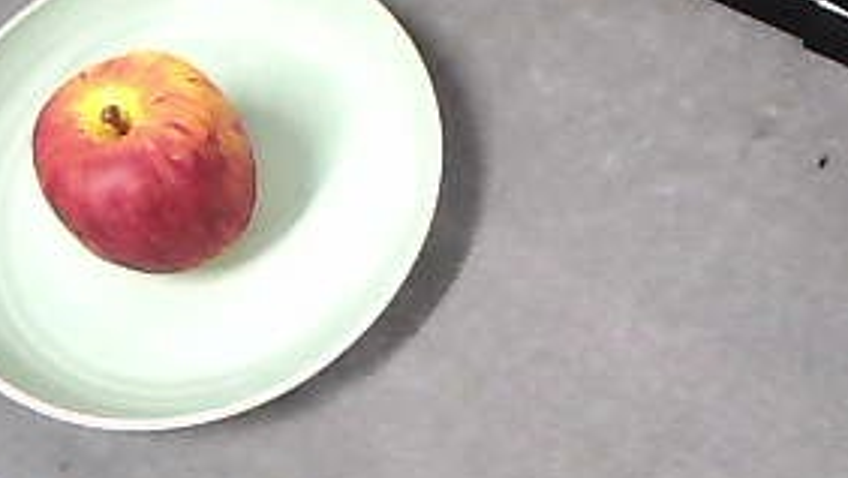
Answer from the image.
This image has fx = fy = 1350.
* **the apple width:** 6.9 cm
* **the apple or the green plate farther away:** The green plate
